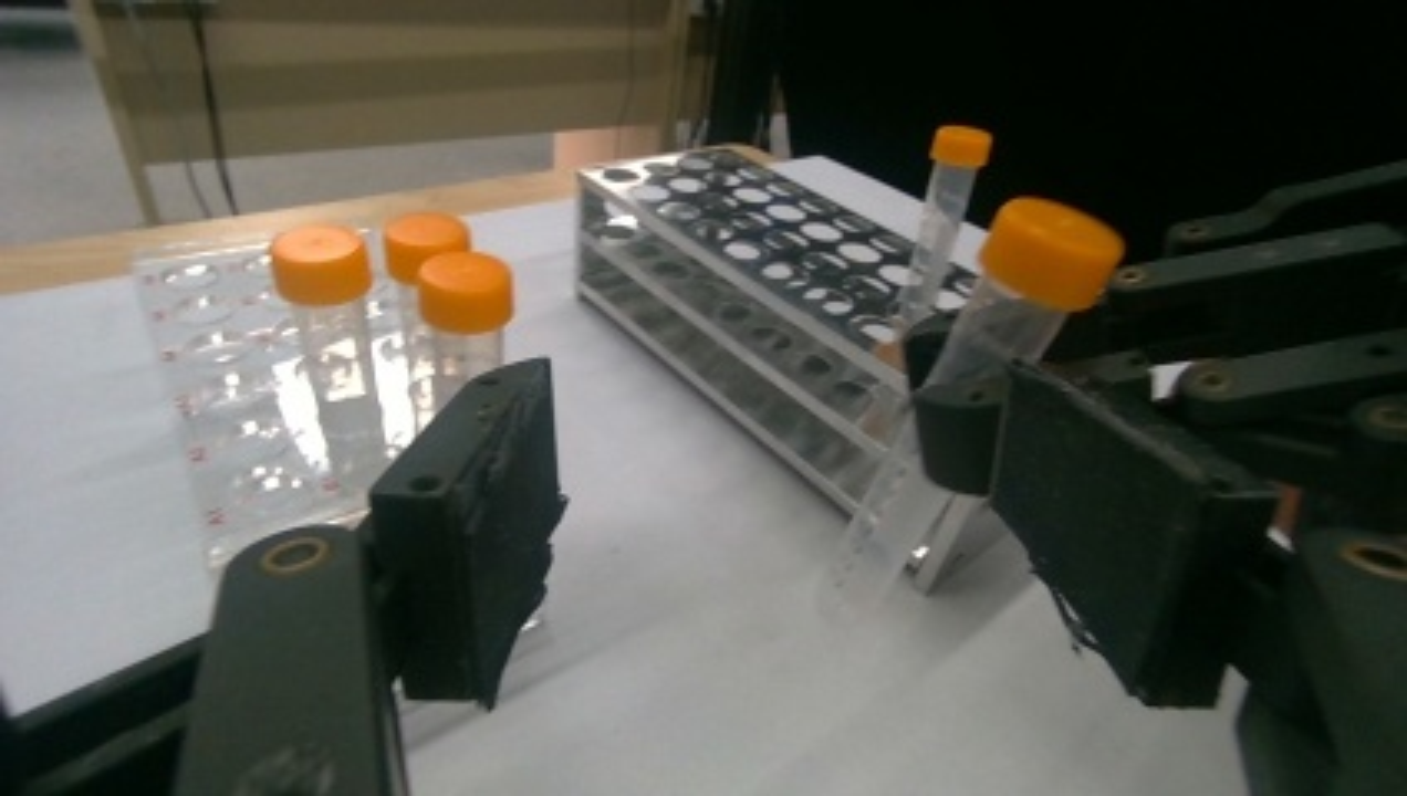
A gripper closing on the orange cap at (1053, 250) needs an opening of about 0.02 m.
